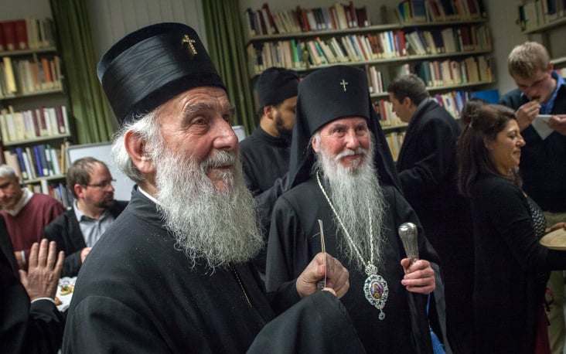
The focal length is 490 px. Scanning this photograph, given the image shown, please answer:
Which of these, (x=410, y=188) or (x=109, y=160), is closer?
(x=410, y=188)

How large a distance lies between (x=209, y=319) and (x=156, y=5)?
5.87 meters

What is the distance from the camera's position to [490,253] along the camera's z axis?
9.07ft

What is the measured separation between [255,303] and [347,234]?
2.92 ft

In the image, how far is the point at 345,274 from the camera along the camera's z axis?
1.38 meters

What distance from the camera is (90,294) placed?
964 millimetres

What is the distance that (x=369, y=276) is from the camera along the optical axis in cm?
194

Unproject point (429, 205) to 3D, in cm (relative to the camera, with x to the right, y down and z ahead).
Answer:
(107, 21, 360)

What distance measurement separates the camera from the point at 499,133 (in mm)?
2766

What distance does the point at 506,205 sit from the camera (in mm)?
2609

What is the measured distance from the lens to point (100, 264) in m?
1.03

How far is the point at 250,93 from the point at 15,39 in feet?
8.97

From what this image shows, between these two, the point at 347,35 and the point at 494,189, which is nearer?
the point at 494,189

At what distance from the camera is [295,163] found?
7.45ft

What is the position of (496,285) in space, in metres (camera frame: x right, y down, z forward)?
(1.20, 0.61, 2.75)

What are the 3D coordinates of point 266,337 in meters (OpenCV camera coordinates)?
(-0.04, 0.34, 1.04)

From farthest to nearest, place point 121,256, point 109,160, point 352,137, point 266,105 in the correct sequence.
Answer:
point 109,160, point 266,105, point 352,137, point 121,256

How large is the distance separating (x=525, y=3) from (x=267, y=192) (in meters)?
5.27

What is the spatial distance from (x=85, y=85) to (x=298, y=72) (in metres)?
2.61

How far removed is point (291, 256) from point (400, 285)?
17.9 inches

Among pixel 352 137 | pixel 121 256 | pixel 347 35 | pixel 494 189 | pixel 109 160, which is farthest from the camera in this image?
pixel 347 35

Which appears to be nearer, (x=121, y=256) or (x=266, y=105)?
(x=121, y=256)

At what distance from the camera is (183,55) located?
1.28 metres
